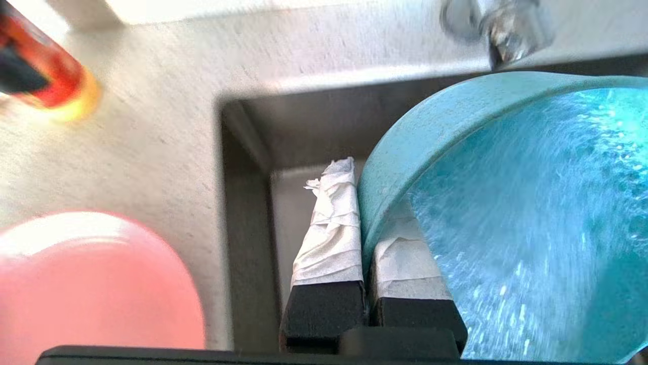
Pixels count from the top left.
[INFO] closer to viewer pixel (623, 229) vs pixel (505, 28): pixel (623, 229)
[INFO] closer to viewer the teal-blue bowl at (507, 213) vs the pink plate at (91, 289): the teal-blue bowl
[INFO] closer to viewer pixel (275, 39) vs the yellow-capped bottle at (45, 80): the yellow-capped bottle at (45, 80)
[INFO] closer to viewer pixel (289, 48) vs pixel (267, 263): pixel (289, 48)
[INFO] viewer distance to pixel (299, 126): 38.7 centimeters
